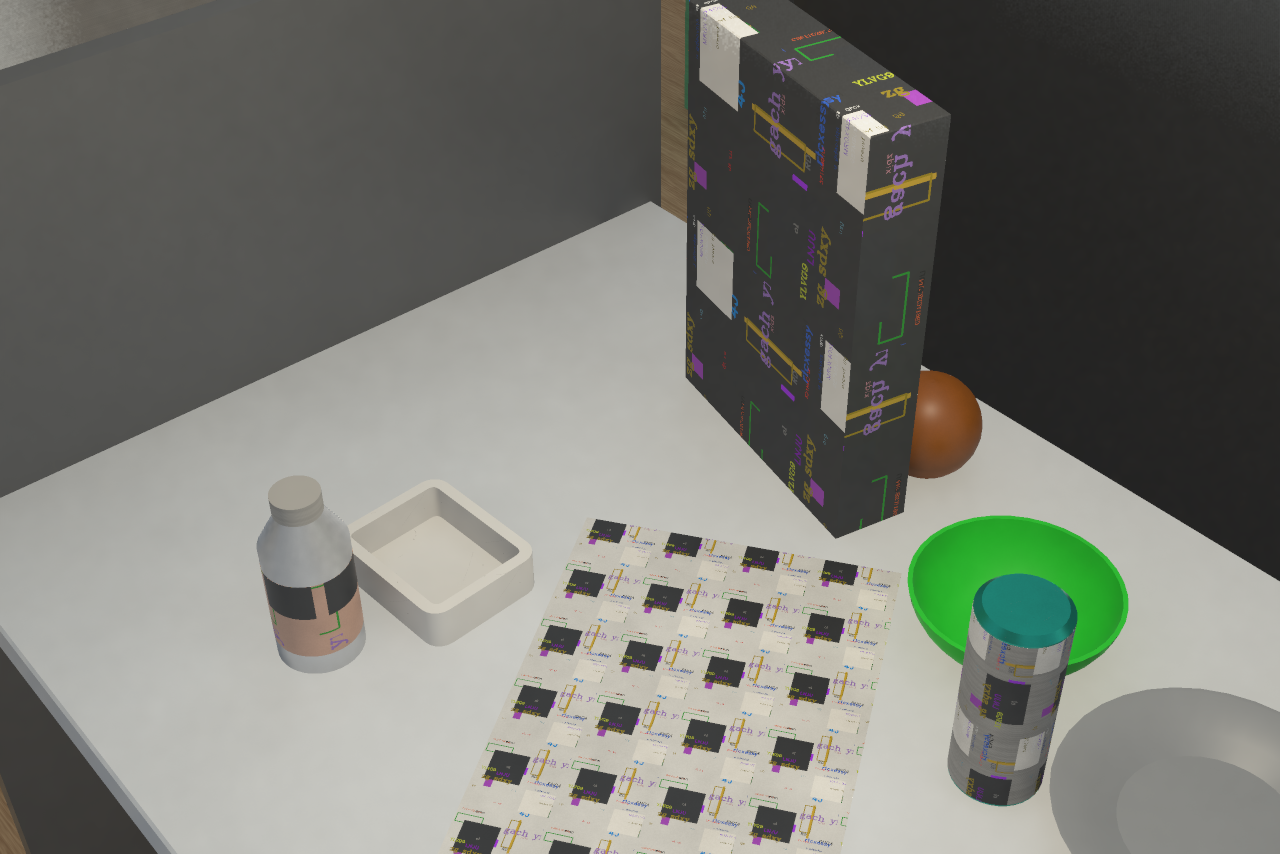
[request] Find the distance between pixel 908,170 and the camera. Answer in m. Round it. Digits only.
[reply] 0.94
[request] Any idea how far the box at pixel 809,251 is from the can at pixel 1010,688 (m)? Round it. Digits only.
[reply] 0.29
[request] Estimate, in the real 3D scene, the distance from the tray at pixel 439,561 to the ball at pixel 943,426. Answer in m. Round it. Digits only.
[reply] 0.34
[request] Identify whichever of the can at pixel 1010,688 and the box at pixel 809,251 lies farther from the camera.
[reply] box
[request] How far away does pixel 296,594 sit from the point where this was shot (m)? Round it. Digits only.
[reply] 0.97
[request] Which object lies further away from the lens, pixel 679,103 or the ball at pixel 943,426?
[reply] pixel 679,103
[request] Checking: how far is pixel 296,594 from pixel 921,309 (m)? Round it. Digits only.
[reply] 0.41
[request] i need the depth for the tray at pixel 439,561
Answer in m. Round it. Digits only.
[reply] 1.08
